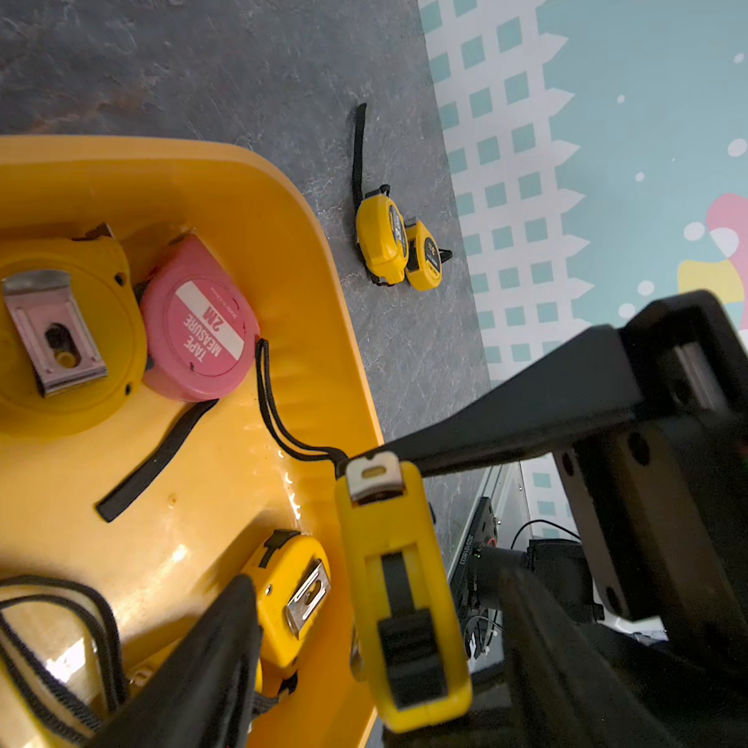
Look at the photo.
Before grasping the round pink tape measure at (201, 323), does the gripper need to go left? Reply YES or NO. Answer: YES
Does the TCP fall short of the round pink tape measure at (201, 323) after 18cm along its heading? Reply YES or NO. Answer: NO
